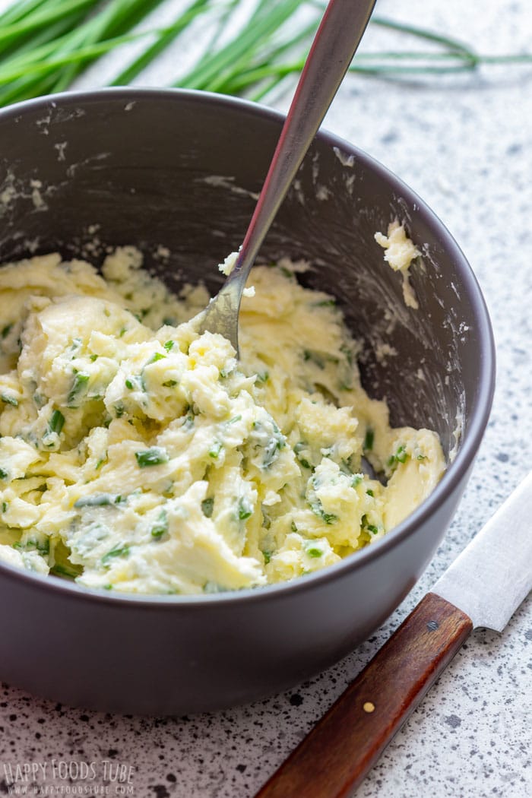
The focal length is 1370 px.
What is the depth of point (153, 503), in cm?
32.8
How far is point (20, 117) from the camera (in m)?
0.363
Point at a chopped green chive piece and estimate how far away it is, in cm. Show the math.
Pixel: (99, 500)
Edge pixels: (74, 503), (124, 498)
Size in the image = √((124 - 74)² + (503 - 498)²) = 50 px
Real size ≈ 1.2 cm
Depth = focal length × real size / size in the image = 1370 × 1.2 / 50 = 32.9 cm
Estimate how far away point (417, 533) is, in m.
0.299
